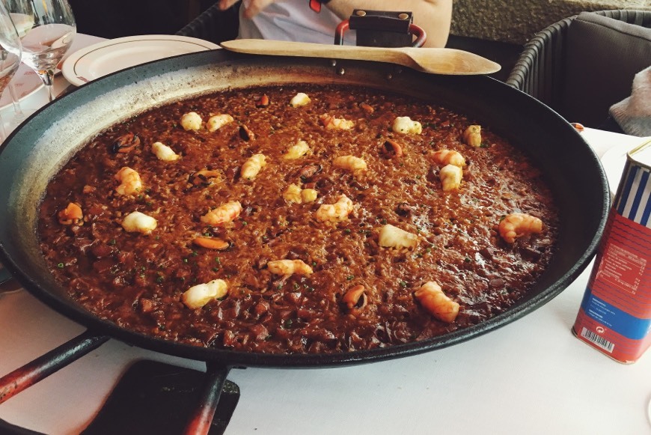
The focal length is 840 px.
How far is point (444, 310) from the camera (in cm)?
69.3
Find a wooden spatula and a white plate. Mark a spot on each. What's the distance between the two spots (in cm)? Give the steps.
Wooden spatula: pixel (376, 55), depth: about 93.2 cm
White plate: pixel (127, 54), depth: about 105.7 cm
Offset in the image plane: about 30.6 cm
Depth offset = 105.7 - 93.2 = 12.5 cm
Distance = sqrt(offset in the image plane^2 + depth offset^2) = sqrt(30.6^2 + 12.5^2) = 33.1 cm
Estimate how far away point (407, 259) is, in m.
0.753
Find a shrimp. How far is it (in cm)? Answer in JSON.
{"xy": [204, 293], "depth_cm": 70.7}
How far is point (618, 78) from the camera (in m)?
1.205
